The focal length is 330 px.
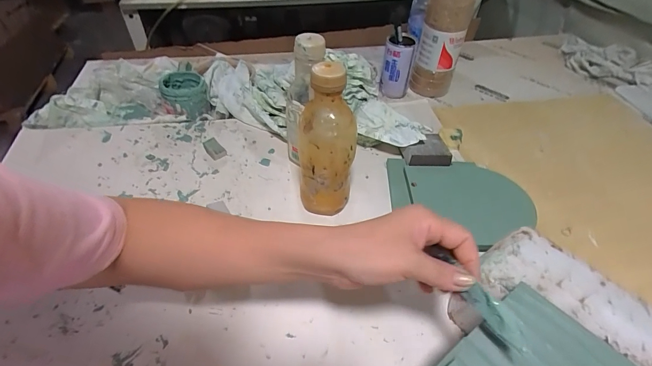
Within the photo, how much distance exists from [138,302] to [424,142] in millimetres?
464

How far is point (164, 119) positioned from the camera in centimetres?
60.4

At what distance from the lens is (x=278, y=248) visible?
27.6cm

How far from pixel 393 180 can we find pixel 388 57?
0.29 m

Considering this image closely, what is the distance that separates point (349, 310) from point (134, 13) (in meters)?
1.24

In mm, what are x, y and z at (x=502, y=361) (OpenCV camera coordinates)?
(134, 137, 253)

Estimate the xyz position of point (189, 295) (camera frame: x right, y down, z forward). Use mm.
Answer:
(-163, 136, 397)

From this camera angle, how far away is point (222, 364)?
1.139 ft

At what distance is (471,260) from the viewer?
26.8 cm

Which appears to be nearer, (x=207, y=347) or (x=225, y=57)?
(x=207, y=347)

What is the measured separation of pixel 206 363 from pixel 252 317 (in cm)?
6.3

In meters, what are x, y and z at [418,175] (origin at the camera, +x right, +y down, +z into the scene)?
(0.150, -0.013, 0.538)

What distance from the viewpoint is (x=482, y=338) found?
26.3cm

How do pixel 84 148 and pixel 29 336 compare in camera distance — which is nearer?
pixel 29 336

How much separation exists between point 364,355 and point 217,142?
408mm

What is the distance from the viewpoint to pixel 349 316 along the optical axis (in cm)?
38.6

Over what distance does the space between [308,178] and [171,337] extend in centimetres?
24.0

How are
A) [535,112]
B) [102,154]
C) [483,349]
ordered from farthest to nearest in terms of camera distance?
[535,112], [102,154], [483,349]

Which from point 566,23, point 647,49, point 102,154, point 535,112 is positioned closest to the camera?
point 102,154

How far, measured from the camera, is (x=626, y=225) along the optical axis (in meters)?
0.49

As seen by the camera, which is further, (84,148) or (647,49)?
(647,49)

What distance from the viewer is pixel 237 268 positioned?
0.29 m

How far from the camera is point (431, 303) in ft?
1.30
